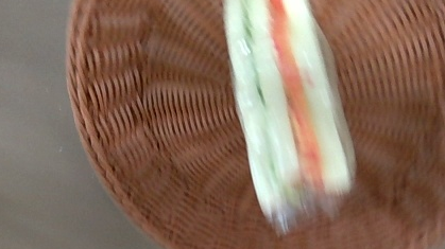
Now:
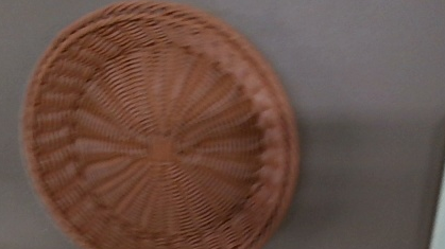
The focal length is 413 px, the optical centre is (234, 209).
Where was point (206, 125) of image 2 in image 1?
[361, 82]
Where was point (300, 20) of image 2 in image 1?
out of view
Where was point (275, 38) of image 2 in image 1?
out of view
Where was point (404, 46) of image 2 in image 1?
out of view
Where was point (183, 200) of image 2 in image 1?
hidden
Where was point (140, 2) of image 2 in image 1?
out of view
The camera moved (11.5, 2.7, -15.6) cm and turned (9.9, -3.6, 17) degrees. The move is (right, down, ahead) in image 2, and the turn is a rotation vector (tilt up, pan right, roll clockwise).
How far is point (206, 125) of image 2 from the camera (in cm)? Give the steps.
Match in image 1: (361, 82)
Lens distortion: small
Without the rotation = (361, 82) rotated by (-9.9, 3.6, -17) degrees = (352, 120)
Disparity in x = 352 − 206 = 146 px
Pixels from centre = 352 − 234 = 118 px
Depth = (focal length × move right − pixels from centre × move ahead) ÷ disparity = (413 × 11.5 − 118 × (-15.6)) ÷ 146 = (4749.5 − (-1840.8)) ÷ 146 = 6590.3 ÷ 146 = 45.1 cm
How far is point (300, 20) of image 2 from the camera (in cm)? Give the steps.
Match in image 1: out of view, so can't triangulate
Depth ≈ 40.9 cm
